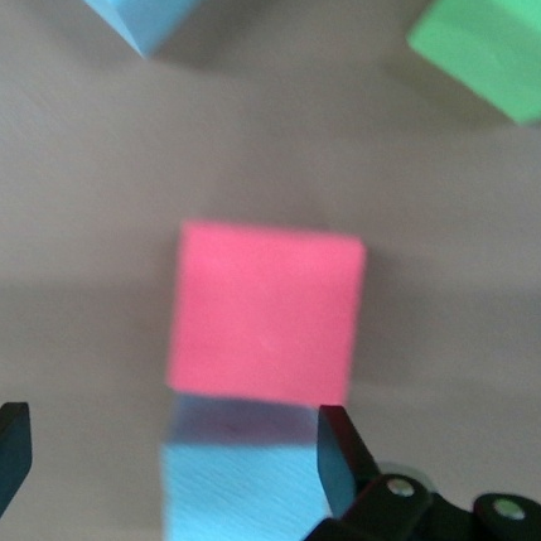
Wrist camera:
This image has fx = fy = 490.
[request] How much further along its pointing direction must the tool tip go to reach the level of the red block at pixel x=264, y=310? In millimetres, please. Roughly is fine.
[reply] Approximately 10 millimeters
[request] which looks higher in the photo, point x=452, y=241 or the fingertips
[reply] Point x=452, y=241
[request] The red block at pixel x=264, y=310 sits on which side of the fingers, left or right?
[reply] Right
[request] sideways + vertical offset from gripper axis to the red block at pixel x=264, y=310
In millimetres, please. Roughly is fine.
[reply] 31 millimeters right and 40 millimeters up
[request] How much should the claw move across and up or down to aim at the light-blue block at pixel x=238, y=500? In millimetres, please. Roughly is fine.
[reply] 23 millimeters right and 31 millimeters down
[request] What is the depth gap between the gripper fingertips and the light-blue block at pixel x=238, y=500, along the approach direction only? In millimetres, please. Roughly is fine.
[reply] Approximately 10 millimeters
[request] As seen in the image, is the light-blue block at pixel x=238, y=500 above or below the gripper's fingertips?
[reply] Below
